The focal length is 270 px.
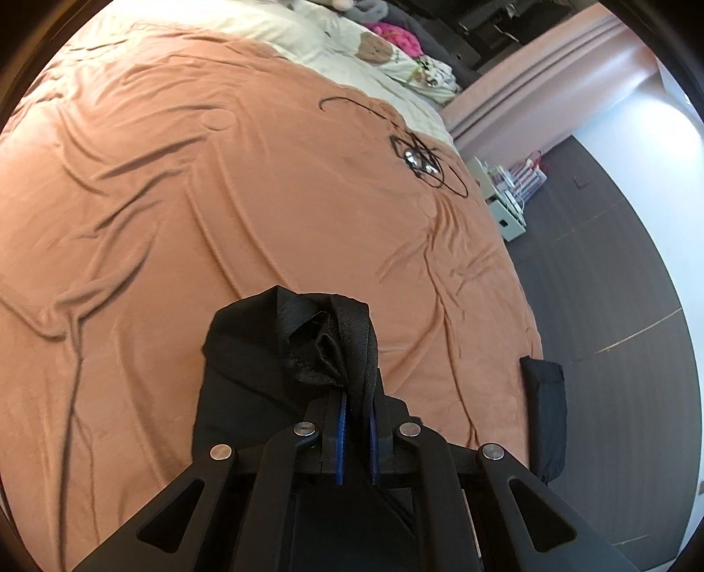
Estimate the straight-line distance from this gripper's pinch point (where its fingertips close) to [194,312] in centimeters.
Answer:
14.6

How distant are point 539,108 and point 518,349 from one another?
1.441 metres

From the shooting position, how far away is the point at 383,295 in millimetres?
331

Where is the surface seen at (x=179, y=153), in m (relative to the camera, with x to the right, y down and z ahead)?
(-0.203, -0.176, 0.231)

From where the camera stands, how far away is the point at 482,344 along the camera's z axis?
0.419 meters

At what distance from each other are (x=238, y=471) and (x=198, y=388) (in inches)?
5.51

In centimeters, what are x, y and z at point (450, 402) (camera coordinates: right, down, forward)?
(12.8, 12.8, 32.3)

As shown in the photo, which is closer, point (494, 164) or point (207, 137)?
point (207, 137)

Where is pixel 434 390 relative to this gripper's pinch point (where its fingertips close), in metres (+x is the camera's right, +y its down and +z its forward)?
(0.102, 0.073, 0.185)

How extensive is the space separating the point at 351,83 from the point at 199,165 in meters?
0.662

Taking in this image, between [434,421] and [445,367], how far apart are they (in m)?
0.080

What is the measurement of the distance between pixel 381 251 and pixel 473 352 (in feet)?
0.705

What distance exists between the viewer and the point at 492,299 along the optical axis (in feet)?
1.662

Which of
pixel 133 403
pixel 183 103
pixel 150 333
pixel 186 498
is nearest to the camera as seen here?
pixel 186 498

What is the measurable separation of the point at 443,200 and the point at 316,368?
0.515m

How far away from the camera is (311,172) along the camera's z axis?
33.9 centimetres

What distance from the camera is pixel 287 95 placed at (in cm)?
38.4

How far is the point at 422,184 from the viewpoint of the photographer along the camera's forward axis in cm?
49.3

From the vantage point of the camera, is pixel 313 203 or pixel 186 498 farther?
pixel 313 203

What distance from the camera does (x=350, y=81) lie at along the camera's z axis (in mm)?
631

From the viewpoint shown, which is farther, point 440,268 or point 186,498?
point 440,268

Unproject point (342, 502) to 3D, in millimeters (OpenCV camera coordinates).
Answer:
(-5, 103, 113)

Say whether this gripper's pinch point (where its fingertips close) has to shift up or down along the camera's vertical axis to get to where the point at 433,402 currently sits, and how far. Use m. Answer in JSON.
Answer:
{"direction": "down", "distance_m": 0.085}

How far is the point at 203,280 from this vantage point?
0.209 metres

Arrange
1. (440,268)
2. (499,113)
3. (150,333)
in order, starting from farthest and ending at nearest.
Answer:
1. (499,113)
2. (440,268)
3. (150,333)

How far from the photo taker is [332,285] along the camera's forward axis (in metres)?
0.289

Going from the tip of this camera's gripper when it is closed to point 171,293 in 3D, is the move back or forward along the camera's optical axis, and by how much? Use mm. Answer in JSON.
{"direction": "forward", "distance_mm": 56}
